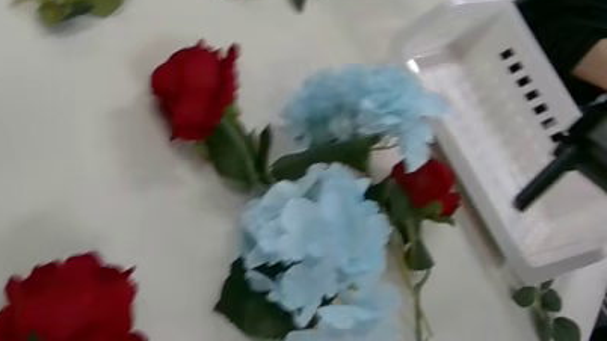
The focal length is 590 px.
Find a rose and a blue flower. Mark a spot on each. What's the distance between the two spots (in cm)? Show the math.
Rose: at (85, 313), depth: about 31.0 cm
Blue flower: at (346, 104), depth: about 54.2 cm
Difference across the image: about 22.1 cm
Depth difference = 54.2 - 31.0 = 23.2 cm
Distance = sqrt(difference across the image^2 + depth difference^2) = sqrt(22.1^2 + 23.2^2) = 32.0 cm
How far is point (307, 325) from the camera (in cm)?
44.9
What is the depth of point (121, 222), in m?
0.431
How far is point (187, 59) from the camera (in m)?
0.462
